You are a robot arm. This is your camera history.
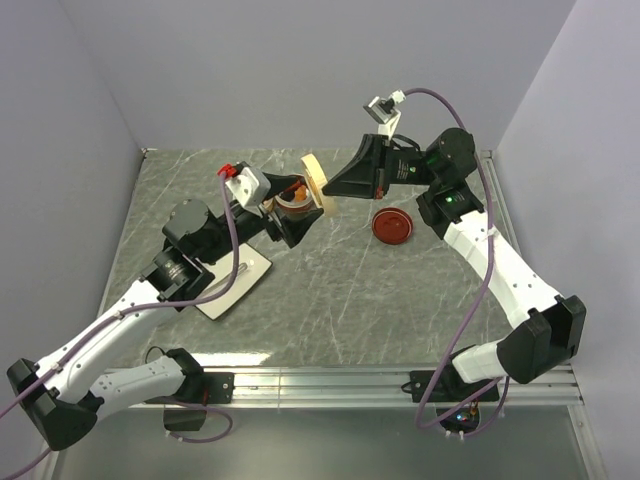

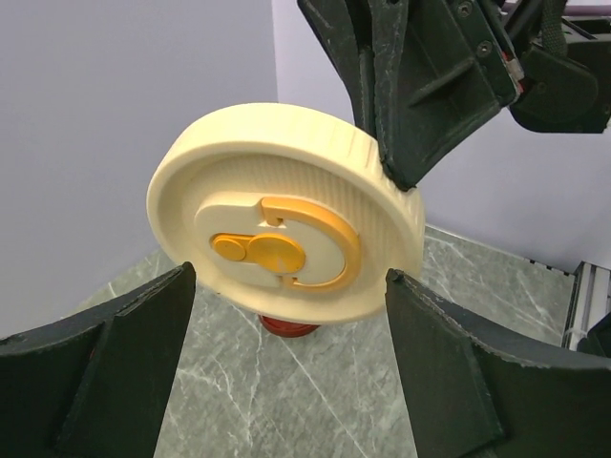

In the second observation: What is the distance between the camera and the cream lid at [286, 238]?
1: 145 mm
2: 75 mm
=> 1: 145 mm
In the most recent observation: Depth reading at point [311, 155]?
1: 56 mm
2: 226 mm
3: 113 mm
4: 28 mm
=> 3: 113 mm
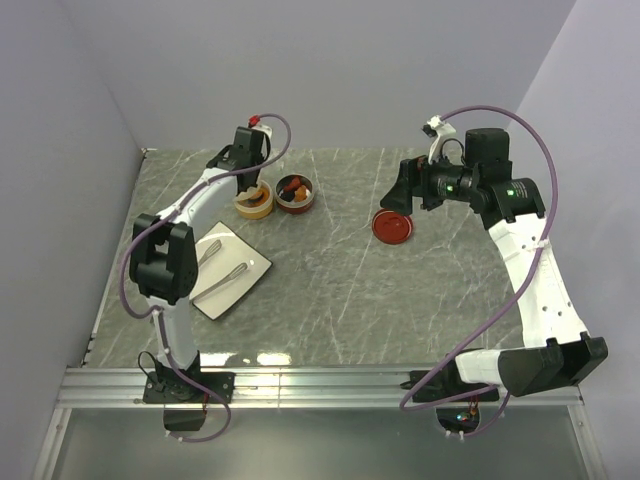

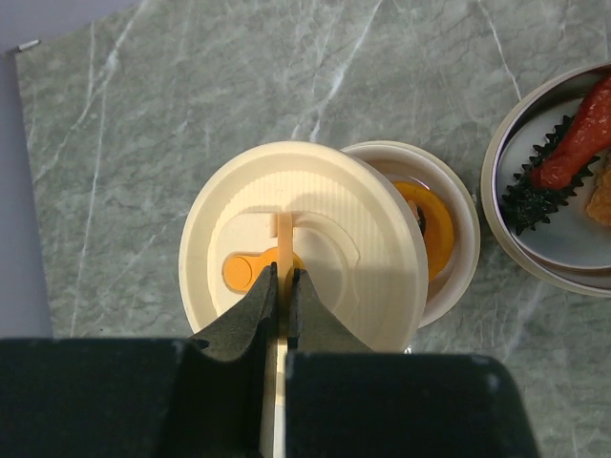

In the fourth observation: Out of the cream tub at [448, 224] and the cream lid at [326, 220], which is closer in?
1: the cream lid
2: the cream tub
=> 1: the cream lid
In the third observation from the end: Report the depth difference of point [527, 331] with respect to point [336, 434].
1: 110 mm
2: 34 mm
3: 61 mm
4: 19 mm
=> 1: 110 mm
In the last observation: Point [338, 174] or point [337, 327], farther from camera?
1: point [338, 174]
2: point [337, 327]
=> 1: point [338, 174]
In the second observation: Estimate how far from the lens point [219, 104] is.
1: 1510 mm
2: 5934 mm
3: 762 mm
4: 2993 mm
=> 3: 762 mm
